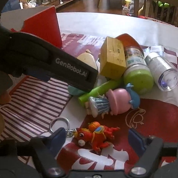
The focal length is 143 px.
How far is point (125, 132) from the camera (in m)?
0.18
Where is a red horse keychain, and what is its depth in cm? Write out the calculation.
Position in the image: (94, 136)
Opposite edges: (77, 128), (109, 140)
Span in pixels = √((109 - 77)² + (140 - 128)²) = 34 px
Physical span ≈ 4.3 cm
Depth = focal length · physical span / span in pixels = 143 · 4.3 / 34 = 18.1 cm
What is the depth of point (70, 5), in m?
3.16
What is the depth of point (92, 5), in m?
3.03
